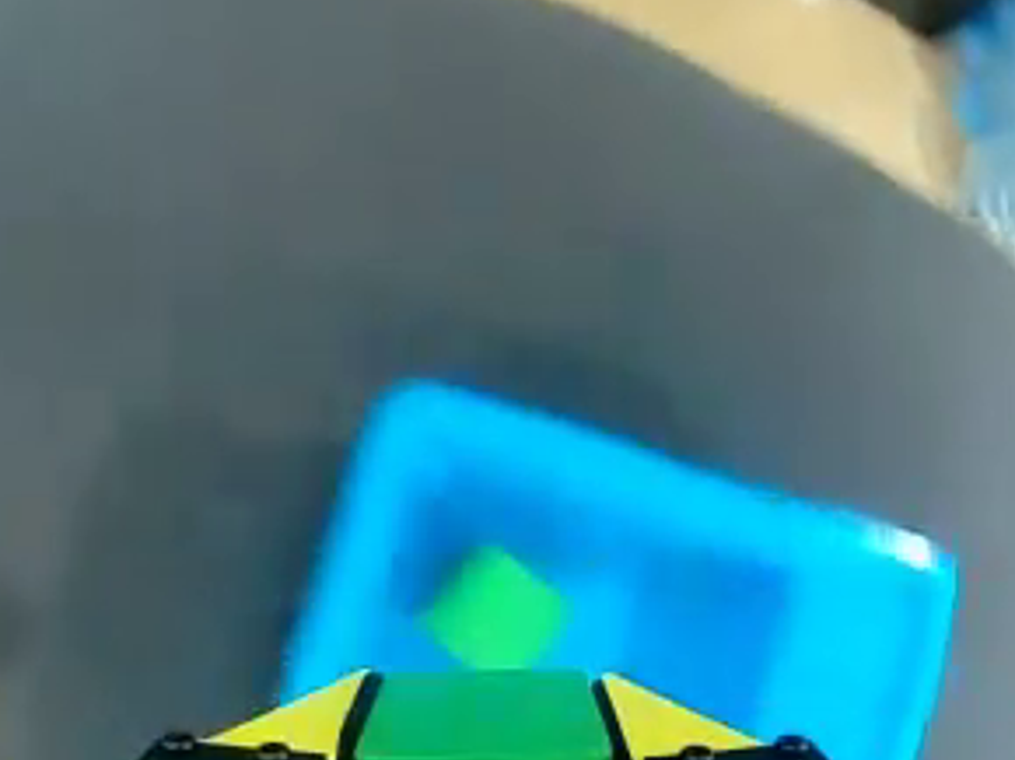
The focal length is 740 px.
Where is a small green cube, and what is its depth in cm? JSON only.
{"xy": [495, 614], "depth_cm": 18.9}
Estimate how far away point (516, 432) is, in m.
0.154
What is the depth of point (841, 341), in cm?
26.3
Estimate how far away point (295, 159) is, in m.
0.223
